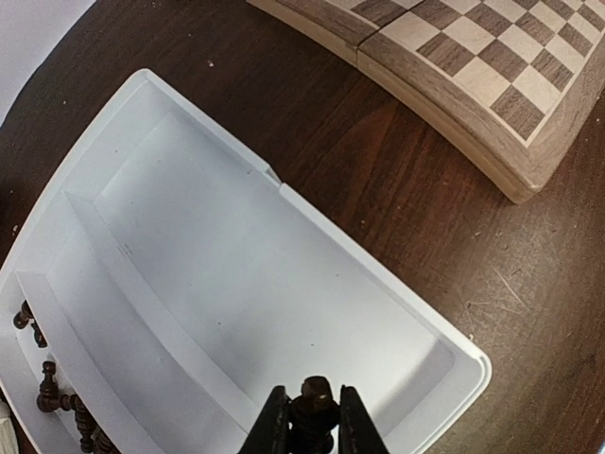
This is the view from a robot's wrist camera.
Please tell me whether the point at column 147, row 290 or the point at column 515, row 384 is farther from the camera.
Answer:
The point at column 147, row 290
I'd like the distance from the camera to the point at column 163, row 271. Use meters.
Answer:
0.188 m
What is the depth value of the point at column 407, row 377? Use meters.
Answer:
0.158 m
Which is closer to the camera if you compare the point at column 382, row 338 and the point at column 152, row 186?
Answer:
The point at column 382, row 338
How long would a straight line from the point at column 407, row 377 to the point at column 163, row 271 be? Use meters.
Answer:
0.161 m
